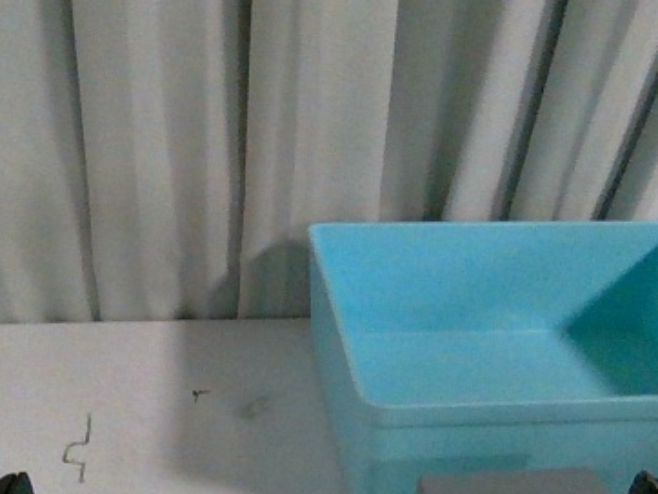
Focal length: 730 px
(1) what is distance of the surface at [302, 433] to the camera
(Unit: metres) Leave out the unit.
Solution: 0.503
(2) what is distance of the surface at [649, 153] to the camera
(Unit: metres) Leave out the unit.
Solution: 0.623
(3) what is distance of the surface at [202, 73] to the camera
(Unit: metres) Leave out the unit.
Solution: 0.527
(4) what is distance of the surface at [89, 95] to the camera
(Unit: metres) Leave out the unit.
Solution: 0.513
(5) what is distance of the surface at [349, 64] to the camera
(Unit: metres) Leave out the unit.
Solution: 0.533
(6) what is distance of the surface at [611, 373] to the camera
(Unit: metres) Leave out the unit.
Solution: 0.603
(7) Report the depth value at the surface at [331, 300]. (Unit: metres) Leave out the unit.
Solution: 0.471
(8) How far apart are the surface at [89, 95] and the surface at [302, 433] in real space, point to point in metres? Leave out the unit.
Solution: 0.283
